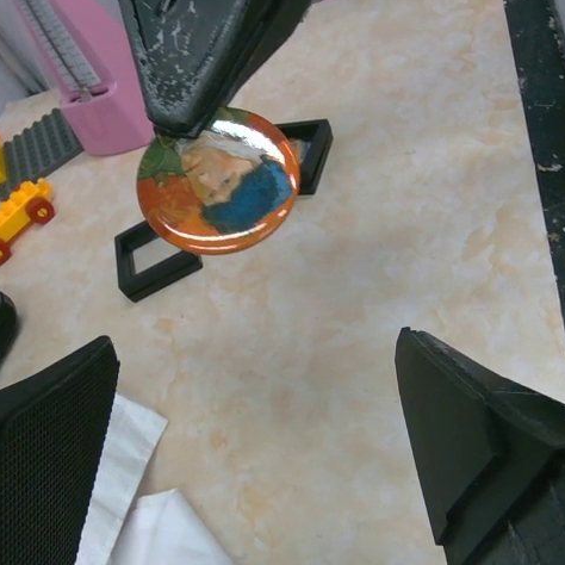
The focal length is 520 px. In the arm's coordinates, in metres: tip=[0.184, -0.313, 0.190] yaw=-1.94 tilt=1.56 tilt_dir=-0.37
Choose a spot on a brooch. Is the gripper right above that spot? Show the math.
Brooch: pixel (219, 179)
Going straight down, the gripper lands at: (401, 504)
Gap right in the picture: about 0.007 m (measured parallel to the ground, though from here the point appears left of the landing spot)
Gap up in the picture: about 0.025 m
Picture right, in the arm's axes = (cos(yaw), sin(yaw)) = (cos(-1.94), sin(-1.94)) = (-0.361, -0.933)
Picture up, in the arm's axes = (-sin(yaw), cos(yaw)) = (0.933, -0.361)
Move = gap right * picture right + gap up * picture up = 0.007 * (-0.361, -0.933) + 0.025 * (0.933, -0.361) = (0.021, -0.016) m
New position = tip + move = (0.184, -0.313) + (0.021, -0.016) = (0.205, -0.329) m
Distance to move = sqrt(0.021^2 + (-0.016)^2) = 0.026 m
Lined up (within 0.02 m)? 0.026 >= 0.02, so no
